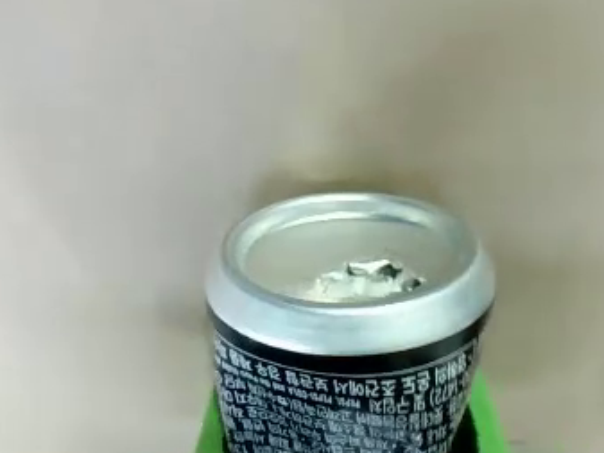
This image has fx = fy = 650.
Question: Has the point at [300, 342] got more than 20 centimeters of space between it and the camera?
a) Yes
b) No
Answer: b) No

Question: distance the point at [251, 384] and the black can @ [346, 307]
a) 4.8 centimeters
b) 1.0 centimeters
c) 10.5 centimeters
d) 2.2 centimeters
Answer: d) 2.2 centimeters

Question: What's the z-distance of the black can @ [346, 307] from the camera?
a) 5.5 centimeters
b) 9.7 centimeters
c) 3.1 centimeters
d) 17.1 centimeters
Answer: b) 9.7 centimeters

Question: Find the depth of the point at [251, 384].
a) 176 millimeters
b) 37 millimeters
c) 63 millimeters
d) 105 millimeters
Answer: d) 105 millimeters

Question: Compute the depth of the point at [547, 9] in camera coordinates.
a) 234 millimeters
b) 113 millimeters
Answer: b) 113 millimeters

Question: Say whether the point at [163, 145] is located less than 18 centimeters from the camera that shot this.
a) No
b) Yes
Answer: b) Yes

